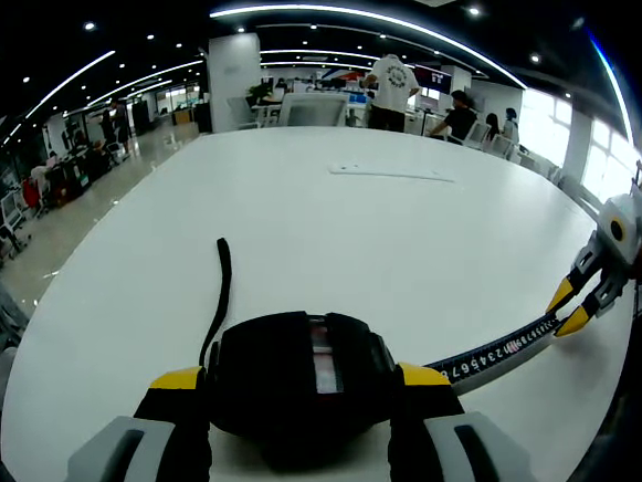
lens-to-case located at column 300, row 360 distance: 72 mm
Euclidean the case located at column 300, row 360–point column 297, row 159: 472 mm
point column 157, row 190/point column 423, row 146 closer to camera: point column 157, row 190
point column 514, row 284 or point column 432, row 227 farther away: point column 432, row 227
